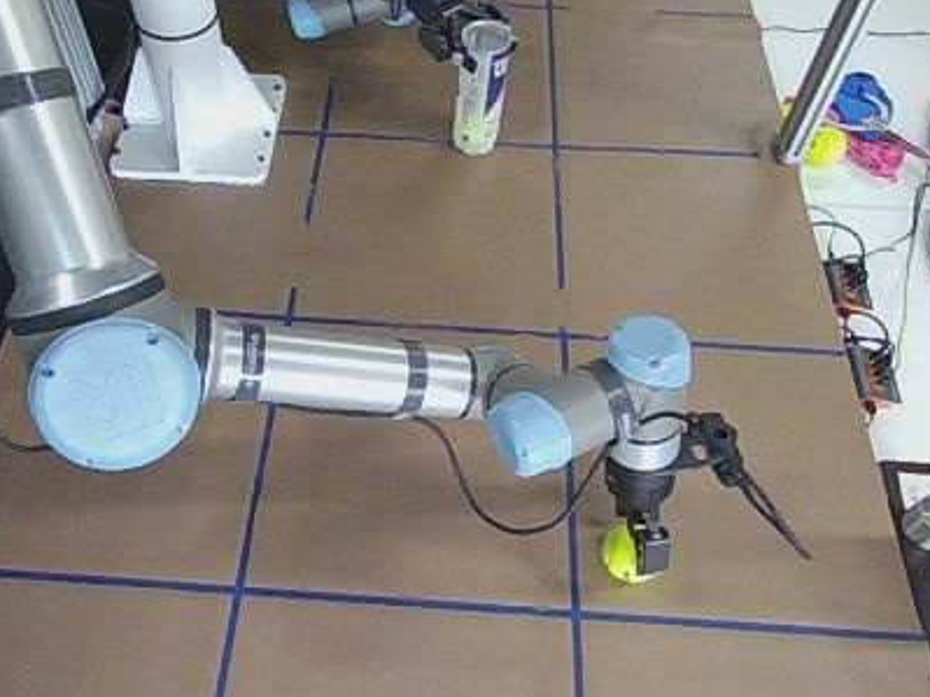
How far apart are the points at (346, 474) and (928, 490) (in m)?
0.77
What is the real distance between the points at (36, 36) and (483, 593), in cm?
75.1
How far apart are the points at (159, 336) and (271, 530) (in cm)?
51.4
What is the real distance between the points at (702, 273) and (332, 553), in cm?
70.1
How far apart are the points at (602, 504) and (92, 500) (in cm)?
64.5
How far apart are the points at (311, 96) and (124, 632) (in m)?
0.97
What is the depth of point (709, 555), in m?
1.05
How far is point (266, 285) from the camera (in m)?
1.29
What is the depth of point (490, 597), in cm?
101.8
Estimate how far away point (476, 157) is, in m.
1.45
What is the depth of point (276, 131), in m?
1.47
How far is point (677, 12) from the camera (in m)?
1.69
